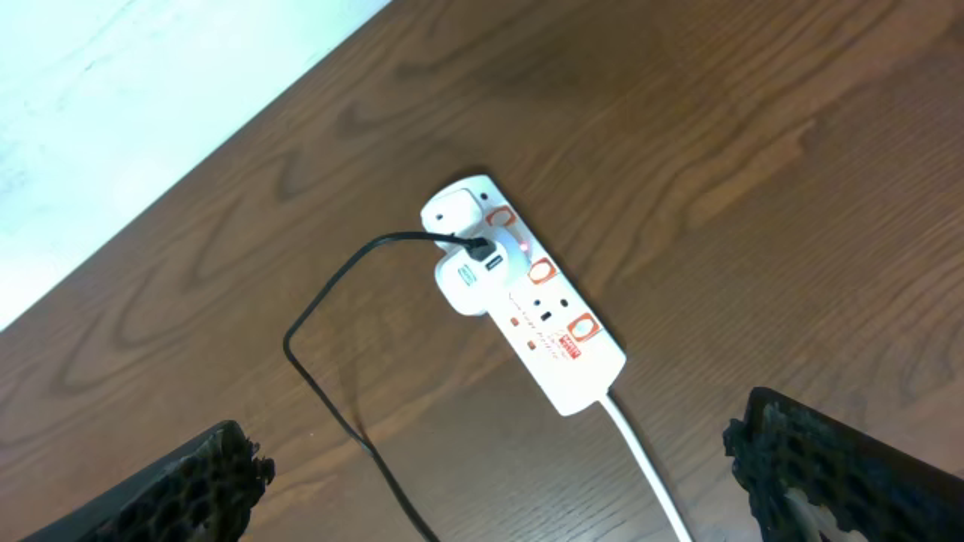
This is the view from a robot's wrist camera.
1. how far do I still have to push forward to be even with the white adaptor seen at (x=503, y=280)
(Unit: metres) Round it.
Approx. 0.25 m.
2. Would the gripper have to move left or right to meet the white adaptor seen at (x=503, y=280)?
Right.
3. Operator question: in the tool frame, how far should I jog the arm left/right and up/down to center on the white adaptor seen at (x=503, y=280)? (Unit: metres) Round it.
Right: 0.02 m; down: 0.09 m.
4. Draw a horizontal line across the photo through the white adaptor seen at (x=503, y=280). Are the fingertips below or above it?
Below.
